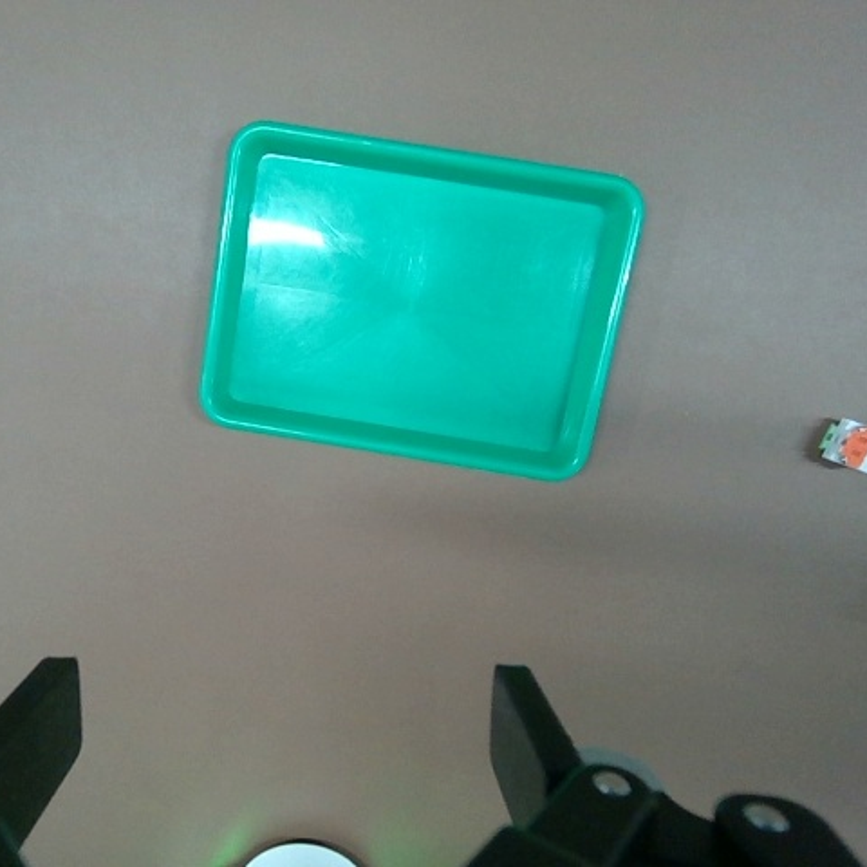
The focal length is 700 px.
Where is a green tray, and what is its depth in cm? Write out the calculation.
Position in the image: (419, 298)
Edge pixels: (216, 269), (614, 333)
Apparent size = √((614 − 216)² + (333 − 269)²) = 403 px
True size ≈ 33.4 cm
Distance from the camera = focal length × true size ÷ apparent size = 700 × 33.4 ÷ 403 = 58.0 cm
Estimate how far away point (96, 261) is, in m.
0.611
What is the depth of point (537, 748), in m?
0.118
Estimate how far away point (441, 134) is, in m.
0.576
